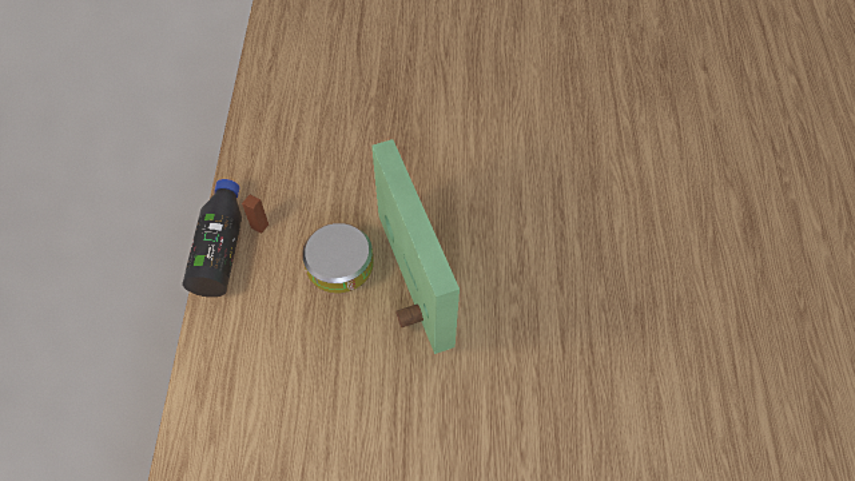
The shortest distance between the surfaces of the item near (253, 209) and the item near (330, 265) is 6.8 cm.
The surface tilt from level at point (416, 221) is 0 deg.
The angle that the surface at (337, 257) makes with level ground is 0 deg.
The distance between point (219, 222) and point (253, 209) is 4.3 cm.
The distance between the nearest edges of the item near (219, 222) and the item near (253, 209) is 0.7 cm.
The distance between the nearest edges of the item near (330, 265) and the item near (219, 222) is 8.4 cm.
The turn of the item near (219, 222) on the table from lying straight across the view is 87 deg.
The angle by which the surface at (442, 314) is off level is 90 deg.
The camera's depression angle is 59 deg.
